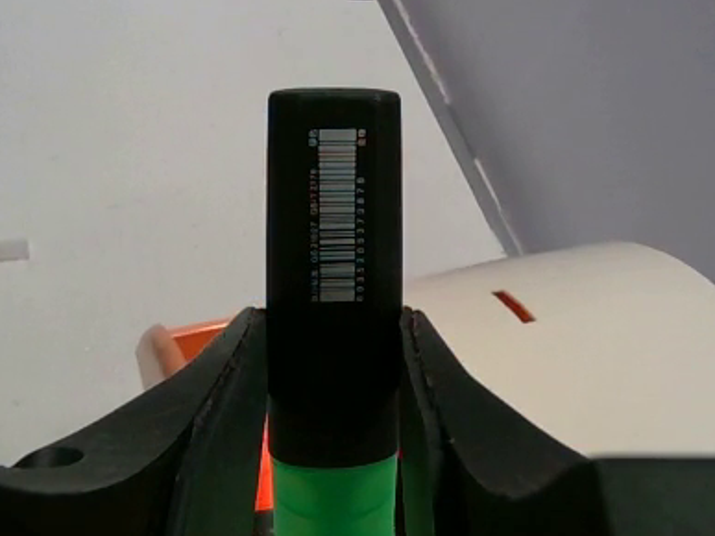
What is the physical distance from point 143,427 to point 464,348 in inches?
7.24

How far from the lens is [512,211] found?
679 mm

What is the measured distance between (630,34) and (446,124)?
0.23 metres

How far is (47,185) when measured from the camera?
54.4 cm

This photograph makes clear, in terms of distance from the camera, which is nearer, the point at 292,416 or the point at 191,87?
the point at 292,416

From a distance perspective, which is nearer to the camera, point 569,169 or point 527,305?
point 527,305

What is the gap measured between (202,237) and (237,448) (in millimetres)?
469

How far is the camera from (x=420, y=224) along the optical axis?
2.069 feet

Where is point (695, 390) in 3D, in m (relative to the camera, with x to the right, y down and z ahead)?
(0.129, 0.047, 0.275)

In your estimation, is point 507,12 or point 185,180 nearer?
point 185,180

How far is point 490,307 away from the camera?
28.1 centimetres

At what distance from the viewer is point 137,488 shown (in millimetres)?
63

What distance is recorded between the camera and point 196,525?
79mm

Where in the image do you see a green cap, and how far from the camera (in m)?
(337, 525), 0.140 m

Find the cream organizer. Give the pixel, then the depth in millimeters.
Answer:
(606, 348), 276 millimeters

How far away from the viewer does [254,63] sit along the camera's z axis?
686 millimetres

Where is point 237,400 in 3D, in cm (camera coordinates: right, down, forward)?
(-1.7, 1.8, 10.2)

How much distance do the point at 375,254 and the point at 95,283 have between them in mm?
419

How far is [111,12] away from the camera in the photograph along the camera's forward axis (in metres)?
0.67
